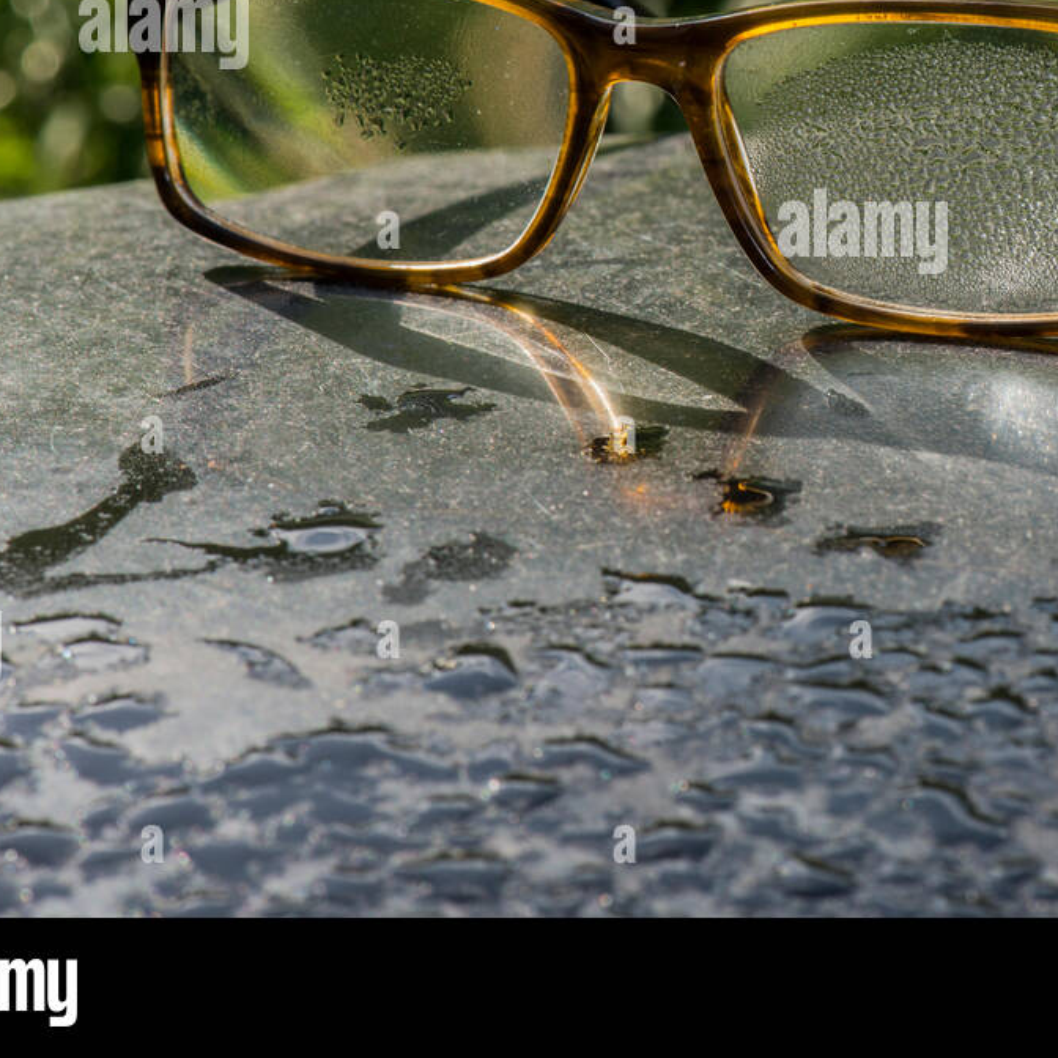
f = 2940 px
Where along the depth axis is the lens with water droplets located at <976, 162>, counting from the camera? 32.5 cm
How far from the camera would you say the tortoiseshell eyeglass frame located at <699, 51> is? 33.8 cm
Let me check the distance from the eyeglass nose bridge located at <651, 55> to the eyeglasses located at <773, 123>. 1.7 cm
